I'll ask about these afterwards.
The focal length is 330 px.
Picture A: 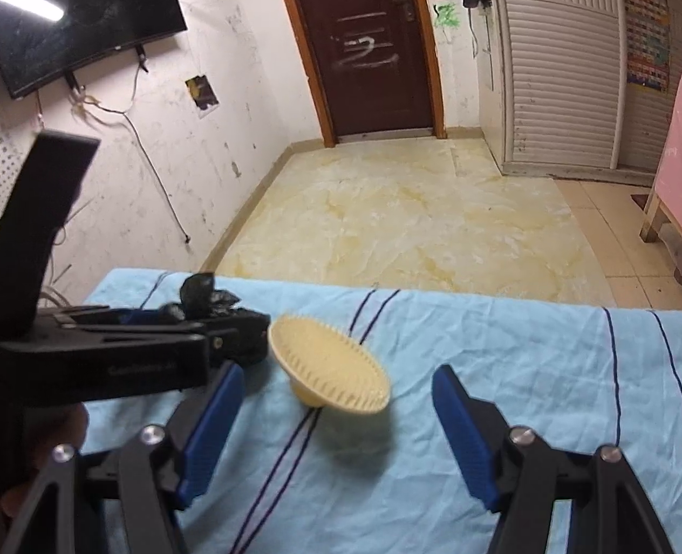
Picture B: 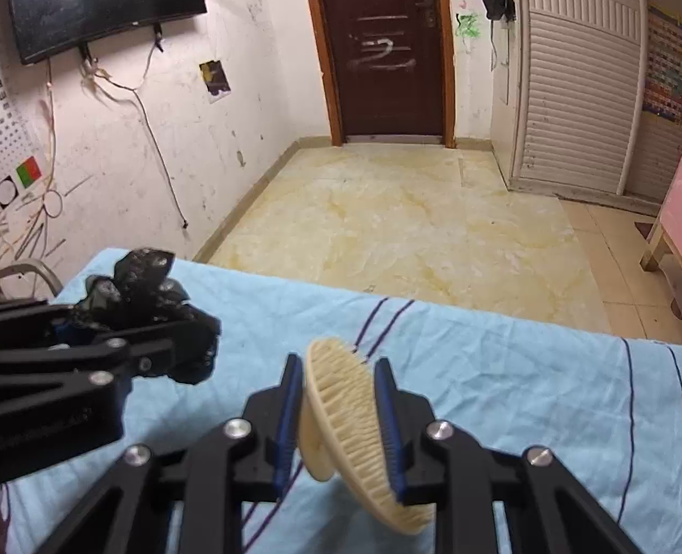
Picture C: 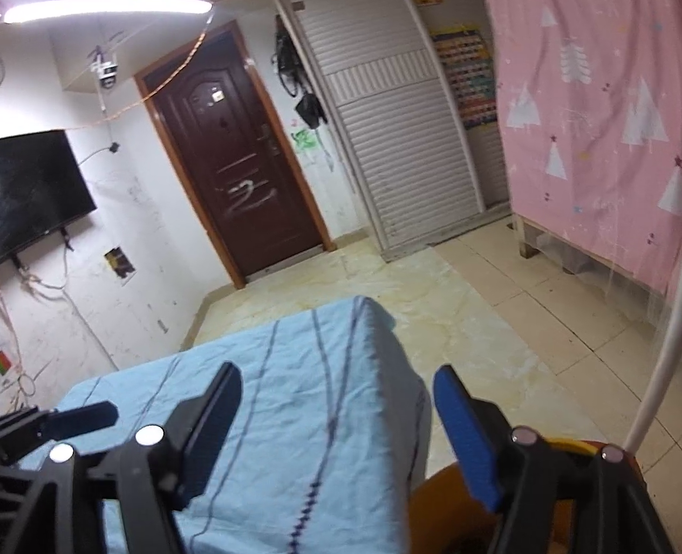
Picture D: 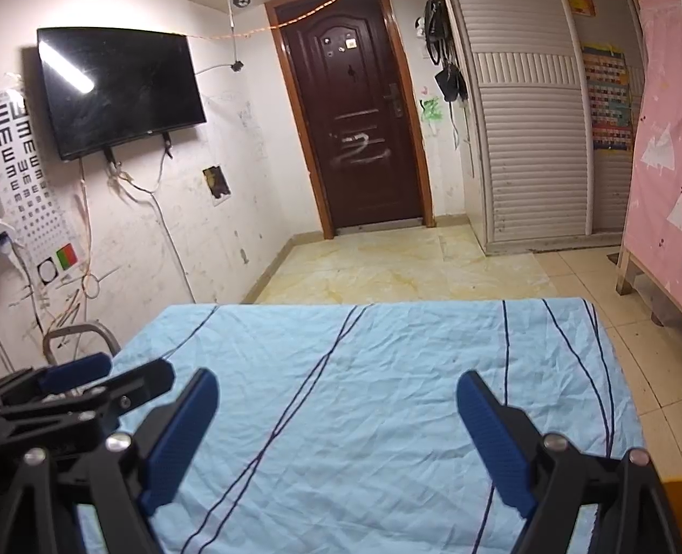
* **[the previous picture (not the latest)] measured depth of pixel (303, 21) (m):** 1.49
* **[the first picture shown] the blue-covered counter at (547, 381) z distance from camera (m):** 0.15
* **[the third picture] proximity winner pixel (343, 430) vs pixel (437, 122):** pixel (343, 430)
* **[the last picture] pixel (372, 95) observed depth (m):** 2.21
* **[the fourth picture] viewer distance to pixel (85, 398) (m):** 0.10
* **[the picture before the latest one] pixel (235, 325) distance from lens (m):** 2.19
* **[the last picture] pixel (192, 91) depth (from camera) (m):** 1.44
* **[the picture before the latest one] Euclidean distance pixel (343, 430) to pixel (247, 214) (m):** 2.54
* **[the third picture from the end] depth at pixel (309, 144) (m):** 2.42
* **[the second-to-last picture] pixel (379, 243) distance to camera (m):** 2.09
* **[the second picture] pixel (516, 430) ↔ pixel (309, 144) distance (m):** 2.56
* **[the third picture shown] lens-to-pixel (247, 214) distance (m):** 2.57
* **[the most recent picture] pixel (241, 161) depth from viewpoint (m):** 2.10
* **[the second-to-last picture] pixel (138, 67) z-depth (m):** 1.83
